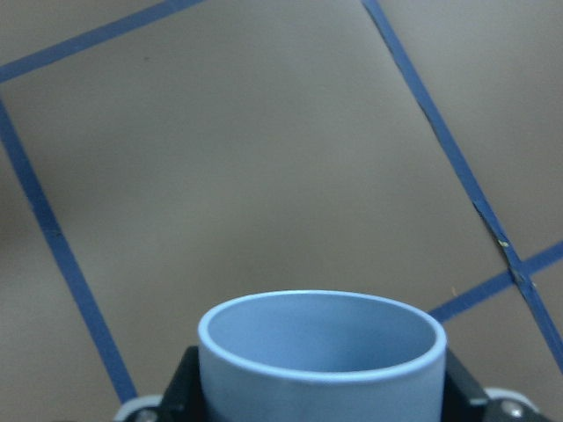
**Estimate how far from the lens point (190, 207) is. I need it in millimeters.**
roughly 239 millimeters

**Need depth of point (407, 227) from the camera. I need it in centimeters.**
roughly 25.2 centimeters

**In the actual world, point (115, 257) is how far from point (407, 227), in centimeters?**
roughly 17.4 centimeters

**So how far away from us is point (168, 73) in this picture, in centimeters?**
roughly 24.6 centimeters

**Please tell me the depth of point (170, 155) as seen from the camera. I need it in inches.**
roughly 9.5 inches

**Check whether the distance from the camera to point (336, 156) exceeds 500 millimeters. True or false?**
false

